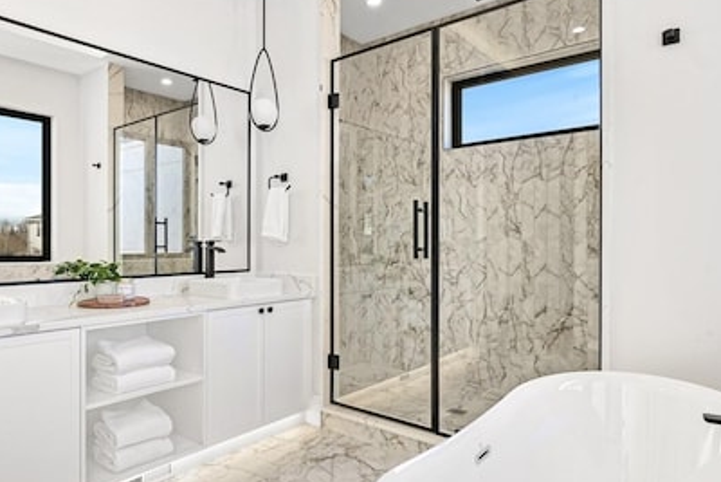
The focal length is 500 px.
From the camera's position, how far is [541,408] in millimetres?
1823

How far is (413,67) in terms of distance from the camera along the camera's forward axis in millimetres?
3008

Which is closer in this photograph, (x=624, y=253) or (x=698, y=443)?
(x=698, y=443)

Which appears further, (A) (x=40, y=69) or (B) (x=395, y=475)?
(A) (x=40, y=69)

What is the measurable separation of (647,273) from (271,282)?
1841 millimetres

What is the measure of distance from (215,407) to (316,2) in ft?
7.98

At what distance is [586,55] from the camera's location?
2.65m

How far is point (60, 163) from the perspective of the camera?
2245mm

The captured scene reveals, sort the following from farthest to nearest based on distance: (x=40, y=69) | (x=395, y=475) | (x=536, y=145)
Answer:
1. (x=536, y=145)
2. (x=40, y=69)
3. (x=395, y=475)

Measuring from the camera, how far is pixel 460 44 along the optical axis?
9.58 feet

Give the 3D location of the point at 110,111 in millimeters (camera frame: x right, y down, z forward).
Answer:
(-1316, -680, 2459)

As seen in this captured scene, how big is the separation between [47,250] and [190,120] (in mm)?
1131

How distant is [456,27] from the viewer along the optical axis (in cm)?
290

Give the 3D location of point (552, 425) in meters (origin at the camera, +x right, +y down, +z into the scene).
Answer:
(0.65, 0.64, 1.83)

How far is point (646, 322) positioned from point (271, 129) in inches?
89.7

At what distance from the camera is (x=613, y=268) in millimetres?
2236

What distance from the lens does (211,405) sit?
2455 millimetres

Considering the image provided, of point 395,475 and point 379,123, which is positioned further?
point 379,123

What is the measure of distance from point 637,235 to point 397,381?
5.12ft

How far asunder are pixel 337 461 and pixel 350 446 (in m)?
0.20

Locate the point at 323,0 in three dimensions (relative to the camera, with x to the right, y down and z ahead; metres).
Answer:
(-0.25, -1.48, 3.06)

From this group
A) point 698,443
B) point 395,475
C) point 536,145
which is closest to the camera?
point 395,475

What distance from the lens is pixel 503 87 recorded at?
3040mm
